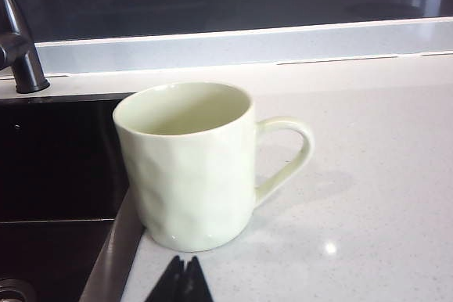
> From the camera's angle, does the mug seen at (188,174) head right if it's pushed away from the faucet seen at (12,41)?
Yes.
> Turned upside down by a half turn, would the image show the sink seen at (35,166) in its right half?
Yes.
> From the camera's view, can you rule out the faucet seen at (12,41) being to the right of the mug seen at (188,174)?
Yes.
